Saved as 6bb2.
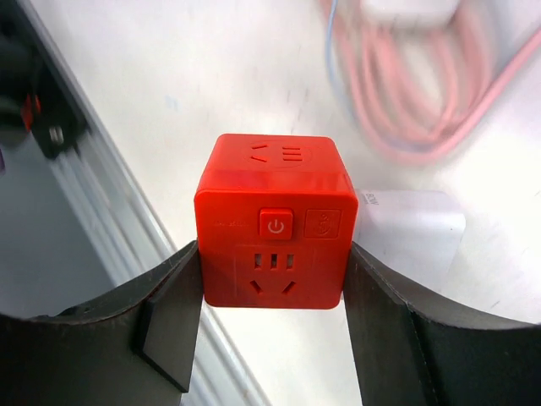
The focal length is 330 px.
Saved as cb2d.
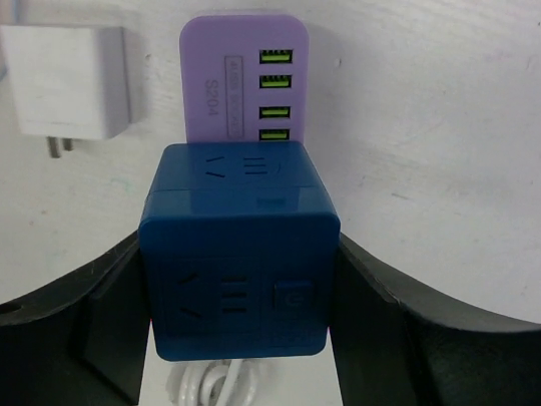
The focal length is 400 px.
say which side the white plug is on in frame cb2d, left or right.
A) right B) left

B

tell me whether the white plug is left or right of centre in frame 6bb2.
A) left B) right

B

